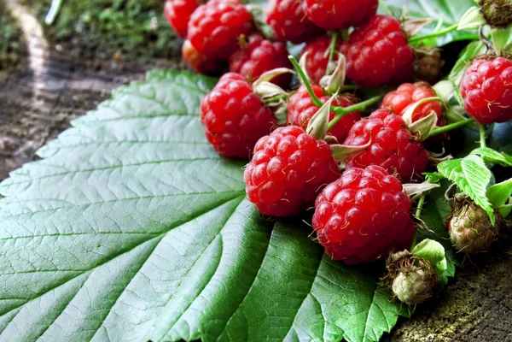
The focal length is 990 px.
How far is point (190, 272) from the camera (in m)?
0.21
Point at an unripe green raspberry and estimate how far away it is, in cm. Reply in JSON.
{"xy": [471, 226], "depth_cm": 20.5}
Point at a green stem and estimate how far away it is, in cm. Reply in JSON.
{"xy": [352, 109], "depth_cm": 22.4}
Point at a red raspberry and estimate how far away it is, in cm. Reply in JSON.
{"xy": [363, 216], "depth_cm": 20.1}
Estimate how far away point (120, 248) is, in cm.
21.8
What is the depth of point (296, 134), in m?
0.21
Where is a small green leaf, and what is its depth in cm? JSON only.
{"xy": [470, 179], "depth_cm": 19.9}
